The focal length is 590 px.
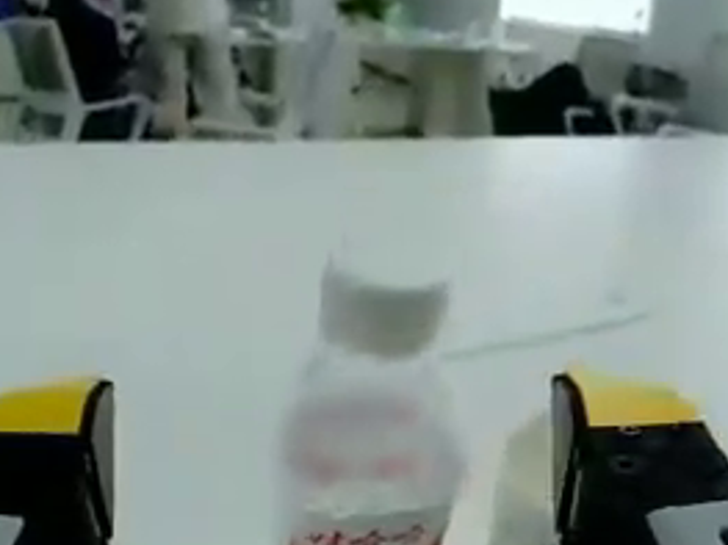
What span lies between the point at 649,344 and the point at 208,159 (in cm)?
63.5

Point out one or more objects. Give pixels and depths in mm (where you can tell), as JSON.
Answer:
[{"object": "water bottle", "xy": [369, 463]}, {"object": "paper cup", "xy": [530, 513], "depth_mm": 203}]

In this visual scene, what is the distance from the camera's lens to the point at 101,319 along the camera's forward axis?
422 mm

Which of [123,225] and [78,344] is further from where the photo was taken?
[123,225]

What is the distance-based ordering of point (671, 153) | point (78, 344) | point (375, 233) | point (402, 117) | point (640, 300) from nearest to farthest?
point (78, 344) → point (640, 300) → point (375, 233) → point (671, 153) → point (402, 117)

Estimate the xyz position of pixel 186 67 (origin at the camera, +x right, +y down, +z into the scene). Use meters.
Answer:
(-0.806, -0.913, 2.468)

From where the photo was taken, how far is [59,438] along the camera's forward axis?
0.290 ft

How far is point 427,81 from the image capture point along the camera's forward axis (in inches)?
152.29

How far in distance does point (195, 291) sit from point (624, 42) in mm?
2774

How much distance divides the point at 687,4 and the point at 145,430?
321.7 centimetres

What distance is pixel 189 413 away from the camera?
1.127ft

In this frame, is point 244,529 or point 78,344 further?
point 78,344

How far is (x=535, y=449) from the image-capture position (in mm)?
228

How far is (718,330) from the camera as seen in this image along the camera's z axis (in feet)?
1.477

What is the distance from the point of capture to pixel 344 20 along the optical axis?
137.22 inches

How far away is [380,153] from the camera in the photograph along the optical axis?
902 mm

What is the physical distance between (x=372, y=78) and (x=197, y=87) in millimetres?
2577

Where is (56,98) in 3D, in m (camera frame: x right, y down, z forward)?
(-1.171, -0.620, 1.946)
